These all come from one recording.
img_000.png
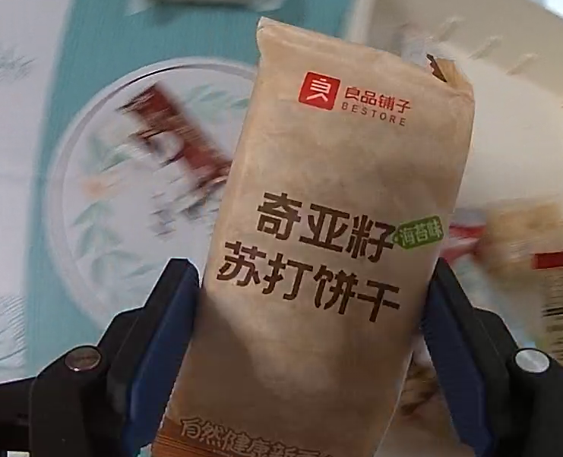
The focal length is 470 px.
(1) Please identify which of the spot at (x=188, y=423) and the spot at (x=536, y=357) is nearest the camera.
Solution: spot at (x=536, y=357)
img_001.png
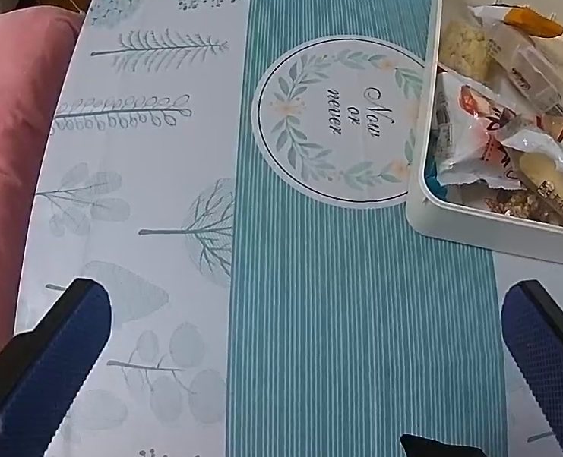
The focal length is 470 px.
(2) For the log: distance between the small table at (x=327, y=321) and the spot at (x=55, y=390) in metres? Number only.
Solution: 0.310
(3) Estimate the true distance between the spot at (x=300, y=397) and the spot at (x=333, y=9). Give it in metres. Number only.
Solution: 0.420
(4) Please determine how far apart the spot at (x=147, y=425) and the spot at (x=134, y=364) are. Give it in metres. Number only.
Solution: 0.053
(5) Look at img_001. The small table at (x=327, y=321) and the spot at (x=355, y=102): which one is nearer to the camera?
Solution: small table at (x=327, y=321)
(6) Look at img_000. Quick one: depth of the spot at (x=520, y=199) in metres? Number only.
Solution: 0.348
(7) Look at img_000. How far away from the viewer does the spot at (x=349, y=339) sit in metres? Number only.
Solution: 0.111
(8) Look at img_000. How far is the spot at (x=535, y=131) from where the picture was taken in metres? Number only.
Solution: 0.362
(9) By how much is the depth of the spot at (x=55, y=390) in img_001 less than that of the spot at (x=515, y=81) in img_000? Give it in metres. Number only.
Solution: 0.275
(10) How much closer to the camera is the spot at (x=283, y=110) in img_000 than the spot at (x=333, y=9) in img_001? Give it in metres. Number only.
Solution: 0.392
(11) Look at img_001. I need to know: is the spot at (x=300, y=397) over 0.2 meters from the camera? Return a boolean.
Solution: True
